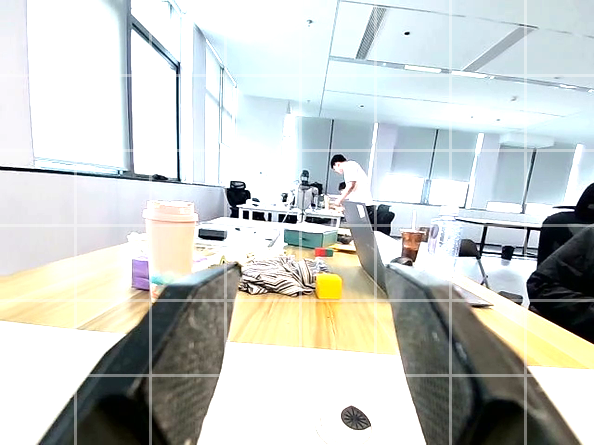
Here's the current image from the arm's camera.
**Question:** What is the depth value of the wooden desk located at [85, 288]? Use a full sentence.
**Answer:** From the lens, the wooden desk located at [85, 288] is about 50.8 cm away.

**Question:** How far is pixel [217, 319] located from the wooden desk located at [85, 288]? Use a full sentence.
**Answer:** distance from pixel [217, 319] to the wooden desk located at [85, 288] is roughly 56.8 cm

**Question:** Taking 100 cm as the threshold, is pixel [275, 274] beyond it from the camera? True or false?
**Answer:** False

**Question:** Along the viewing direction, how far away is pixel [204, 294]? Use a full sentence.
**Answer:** The range from the camera to pixel [204, 294] is 7.3 cm.

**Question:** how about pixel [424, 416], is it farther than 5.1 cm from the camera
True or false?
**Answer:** True

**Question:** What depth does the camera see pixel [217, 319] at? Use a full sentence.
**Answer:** Looking through the camera, pixel [217, 319] is about 8.2 cm away.

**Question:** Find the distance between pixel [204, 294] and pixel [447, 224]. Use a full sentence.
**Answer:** The real-world distance between pixel [204, 294] and pixel [447, 224] is approximately 57.5 cm.

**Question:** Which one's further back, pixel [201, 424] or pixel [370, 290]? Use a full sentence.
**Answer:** Comparing how far pixel [201, 424] and pixel [370, 290] are from the camera, the farther is pixel [370, 290].

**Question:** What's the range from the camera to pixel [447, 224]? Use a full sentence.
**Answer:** Seen from the camera, pixel [447, 224] lies at a depth of 55.7 cm.

